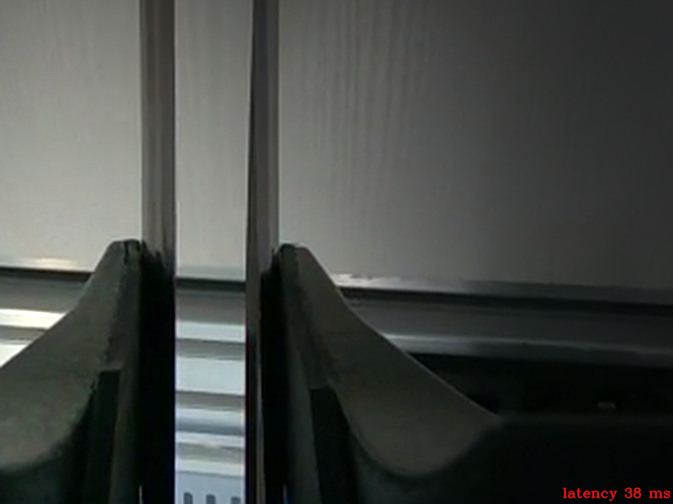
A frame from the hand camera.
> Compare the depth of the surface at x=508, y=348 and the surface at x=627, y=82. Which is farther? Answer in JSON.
{"estimate": "surface at x=508, y=348"}
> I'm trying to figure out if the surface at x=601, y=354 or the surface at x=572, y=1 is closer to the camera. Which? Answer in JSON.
{"estimate": "surface at x=572, y=1"}
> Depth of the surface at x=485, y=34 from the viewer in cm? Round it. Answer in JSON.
{"estimate_cm": 29}
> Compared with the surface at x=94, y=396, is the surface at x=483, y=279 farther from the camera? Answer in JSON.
{"estimate": true}
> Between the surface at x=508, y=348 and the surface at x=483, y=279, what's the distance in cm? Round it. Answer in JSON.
{"estimate_cm": 3}
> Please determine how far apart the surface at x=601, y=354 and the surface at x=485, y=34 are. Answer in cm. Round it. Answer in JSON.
{"estimate_cm": 14}
